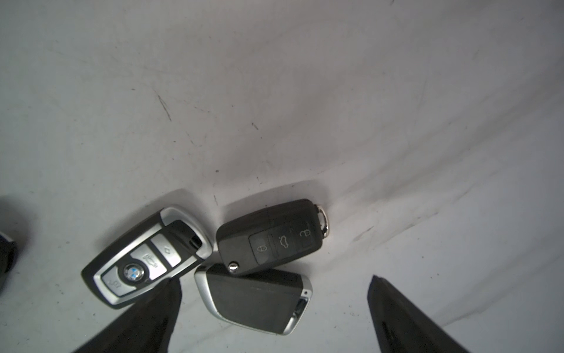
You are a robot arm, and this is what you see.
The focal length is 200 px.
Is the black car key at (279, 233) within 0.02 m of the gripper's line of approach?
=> Yep
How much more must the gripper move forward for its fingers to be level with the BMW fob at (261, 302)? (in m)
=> About 0.018 m
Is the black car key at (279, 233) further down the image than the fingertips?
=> Nope
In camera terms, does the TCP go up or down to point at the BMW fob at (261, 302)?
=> Down
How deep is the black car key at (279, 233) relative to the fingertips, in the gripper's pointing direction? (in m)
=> About 0.027 m
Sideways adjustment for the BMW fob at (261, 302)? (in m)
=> 0.009 m left
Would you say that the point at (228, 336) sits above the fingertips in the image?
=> Nope
